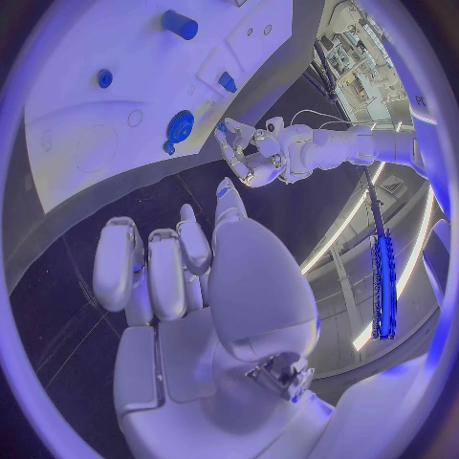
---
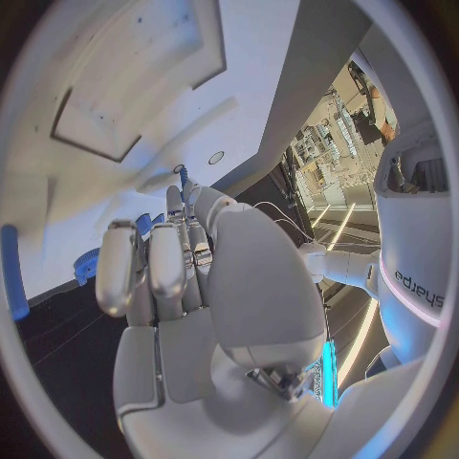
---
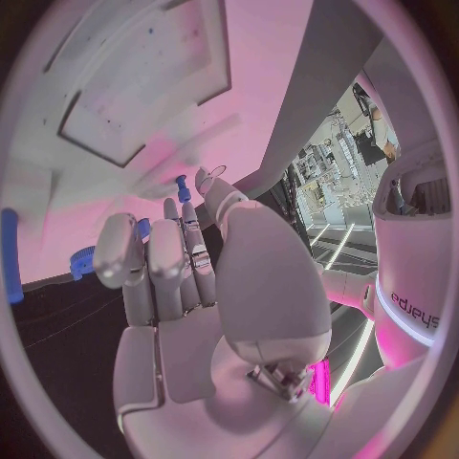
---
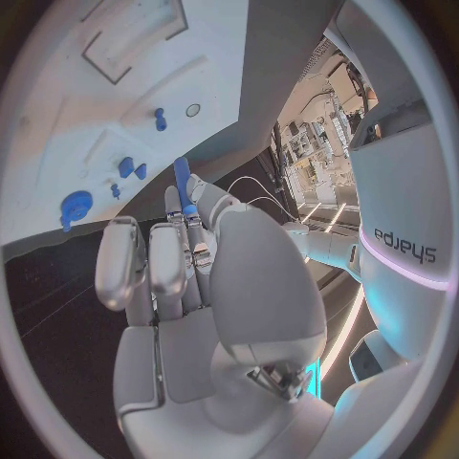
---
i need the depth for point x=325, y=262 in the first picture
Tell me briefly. Its depth is about 2126mm.
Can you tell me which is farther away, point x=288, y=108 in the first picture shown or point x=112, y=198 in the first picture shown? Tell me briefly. It's point x=288, y=108 in the first picture shown.
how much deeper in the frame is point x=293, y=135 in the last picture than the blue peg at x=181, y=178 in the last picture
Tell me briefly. Depth difference is 2208mm.
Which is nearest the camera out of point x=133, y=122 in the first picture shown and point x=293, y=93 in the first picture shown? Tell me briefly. That's point x=133, y=122 in the first picture shown.
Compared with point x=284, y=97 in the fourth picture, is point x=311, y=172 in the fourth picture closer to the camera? No
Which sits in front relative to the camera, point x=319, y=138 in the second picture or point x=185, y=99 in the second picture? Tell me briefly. Point x=185, y=99 in the second picture is closest.
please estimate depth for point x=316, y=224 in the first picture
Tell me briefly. Maybe 889mm.
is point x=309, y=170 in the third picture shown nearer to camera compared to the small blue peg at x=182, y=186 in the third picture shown No
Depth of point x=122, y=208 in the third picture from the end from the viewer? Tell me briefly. The camera is 112mm from point x=122, y=208 in the third picture from the end.
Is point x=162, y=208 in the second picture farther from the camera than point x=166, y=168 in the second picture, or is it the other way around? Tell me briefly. My answer is point x=162, y=208 in the second picture.
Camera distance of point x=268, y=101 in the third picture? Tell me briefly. It's roughly 92mm from the lens.
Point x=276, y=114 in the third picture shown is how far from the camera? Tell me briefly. Maybe 113mm.
